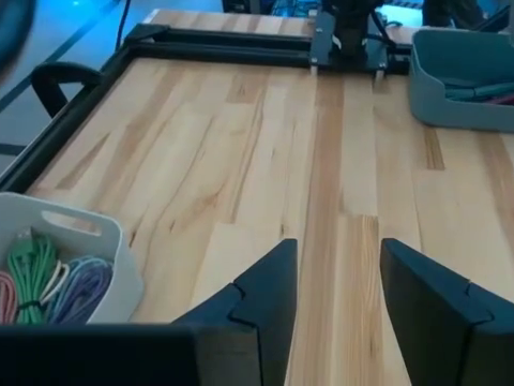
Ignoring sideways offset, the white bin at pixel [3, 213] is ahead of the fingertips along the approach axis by 0.18m.
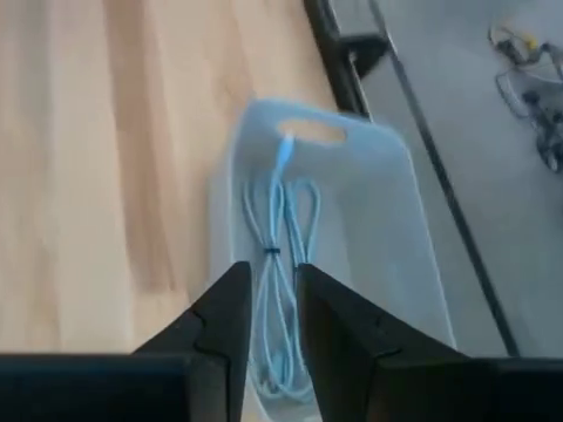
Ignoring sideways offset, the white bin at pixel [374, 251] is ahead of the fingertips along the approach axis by 0.18m.
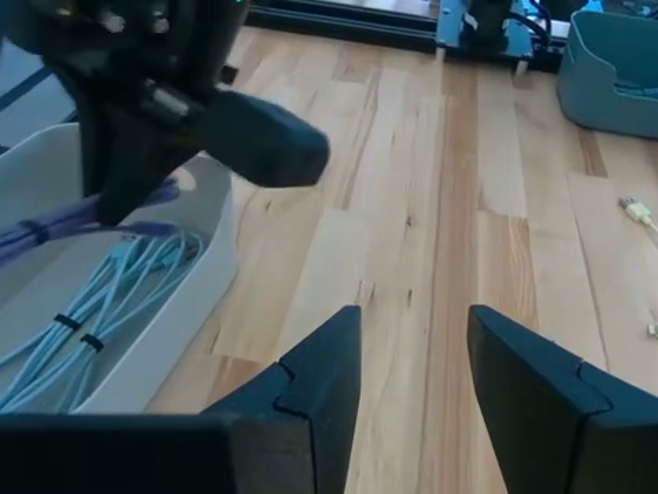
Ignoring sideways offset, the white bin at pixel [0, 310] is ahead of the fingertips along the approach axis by 0.16m.
